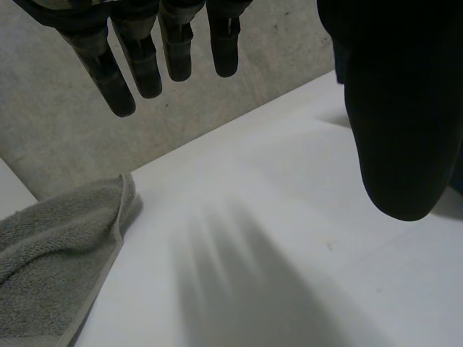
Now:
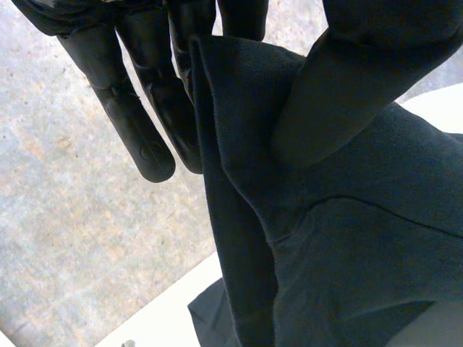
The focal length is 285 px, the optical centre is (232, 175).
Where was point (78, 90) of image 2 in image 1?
out of view
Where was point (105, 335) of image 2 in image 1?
hidden
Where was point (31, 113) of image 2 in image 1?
out of view
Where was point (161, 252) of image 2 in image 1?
[164, 115]
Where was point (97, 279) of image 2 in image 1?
[96, 128]
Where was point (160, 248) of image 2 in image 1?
[163, 110]
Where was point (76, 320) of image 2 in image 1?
[73, 164]
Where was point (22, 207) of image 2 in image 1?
[17, 31]
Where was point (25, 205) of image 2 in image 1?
[21, 29]
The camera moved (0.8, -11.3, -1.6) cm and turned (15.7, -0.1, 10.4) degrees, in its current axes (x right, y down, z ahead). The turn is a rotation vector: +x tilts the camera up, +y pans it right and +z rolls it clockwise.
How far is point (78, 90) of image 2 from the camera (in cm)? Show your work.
In image 1: out of view, so can't triangulate
Depth by eye ~ 62.5 cm
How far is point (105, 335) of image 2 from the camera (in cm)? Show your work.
In image 1: hidden, so can't triangulate
Depth by eye ~ 64.8 cm
